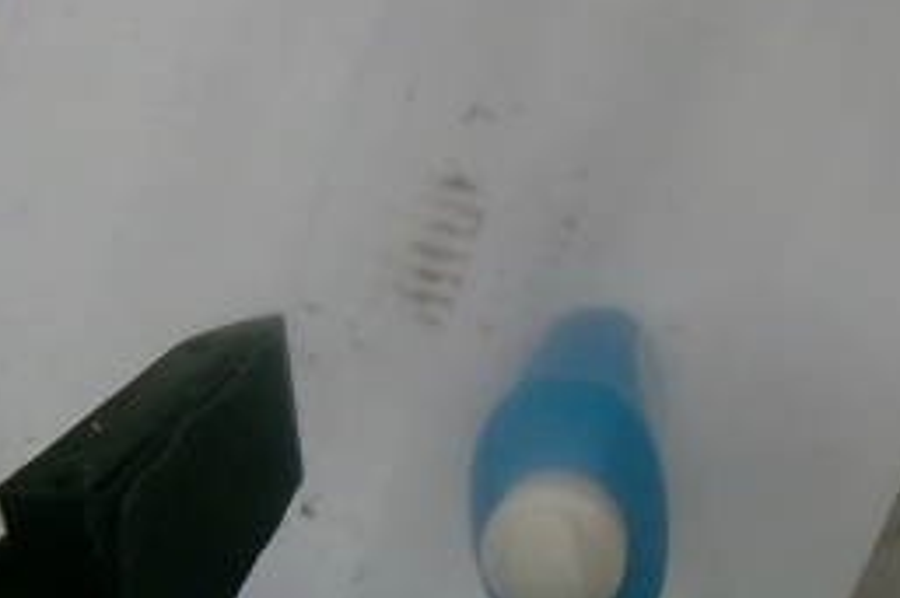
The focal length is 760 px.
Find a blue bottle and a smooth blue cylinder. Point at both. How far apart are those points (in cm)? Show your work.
Blue bottle: at (569, 529), depth ≈ 16.5 cm
Smooth blue cylinder: at (569, 424), depth ≈ 19.0 cm
Offset in the image plane ≈ 1.9 cm
Depth offset = 19.0 − 16.5 = 2.5 cm
Distance = √(offset in the image plane² + depth offset²) = √(1.9² + 2.5²) = 3.1 cm
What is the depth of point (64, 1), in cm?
36.9
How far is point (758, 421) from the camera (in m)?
0.348
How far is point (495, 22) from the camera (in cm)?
34.4
